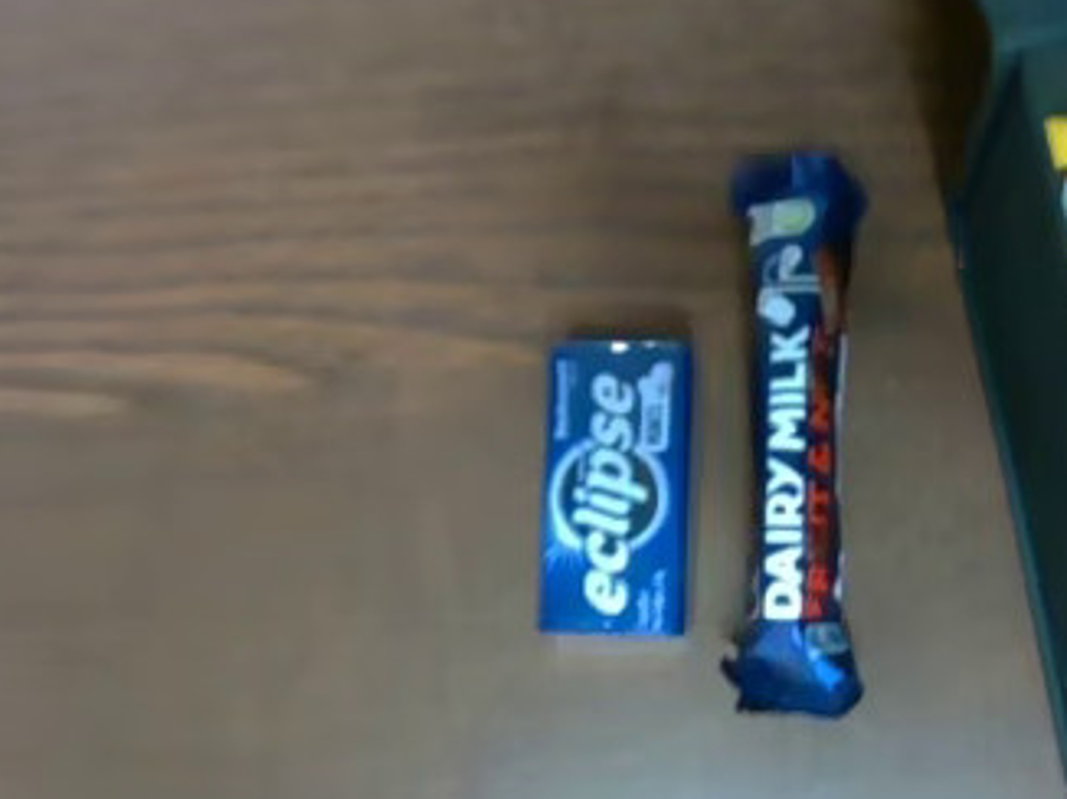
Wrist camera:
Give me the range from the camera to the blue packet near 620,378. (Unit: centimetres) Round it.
28 cm.
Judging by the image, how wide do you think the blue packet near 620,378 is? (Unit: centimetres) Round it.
4 cm.
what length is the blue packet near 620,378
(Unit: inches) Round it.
3 in.
